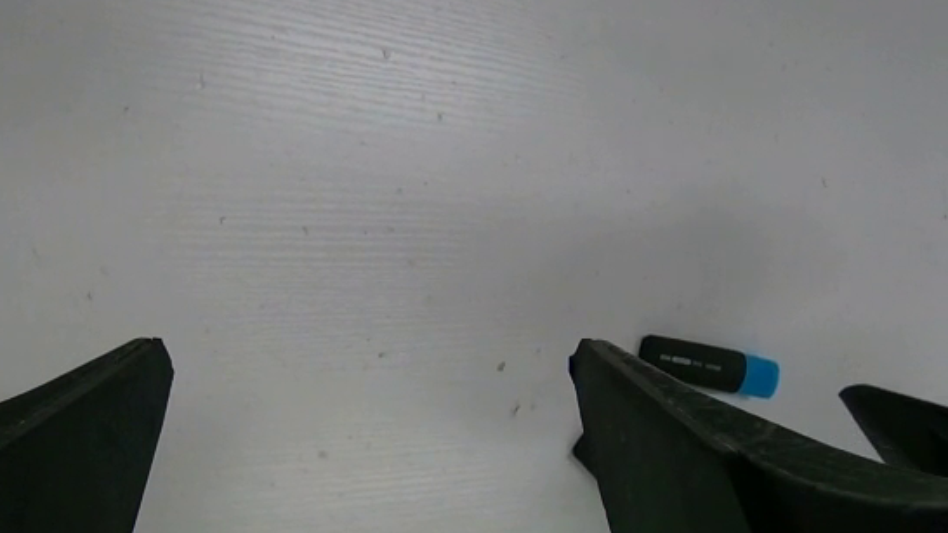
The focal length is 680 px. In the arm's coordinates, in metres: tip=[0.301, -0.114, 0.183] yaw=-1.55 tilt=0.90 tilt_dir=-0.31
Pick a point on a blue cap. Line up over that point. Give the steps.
Blue cap: pixel (761, 377)
Where the gripper would land: (239, 293)
Offset right in the picture ≈ 0.321 m
Offset up in the picture ≈ -0.063 m
Picture right, in the arm's axes = (cos(yaw), sin(yaw)) = (cos(-1.55), sin(-1.55)) = (0.021, -1.000)
Picture up, in the arm's axes = (-sin(yaw), cos(yaw)) = (1.000, 0.021)
Move = offset right × picture right + offset up × picture up = 0.321 × (0.021, -1.000) + (-0.063) × (1.000, 0.021) = (-0.056, -0.322) m
Goal = tip + move = (0.301, -0.114) + (-0.056, -0.322) = (0.245, -0.436) m
Length of the move = √((-0.056)² + (-0.322)²) = 0.327 m
Lined up to begin with (within 0.02 m)? 0.327 ≥ 0.02, so no
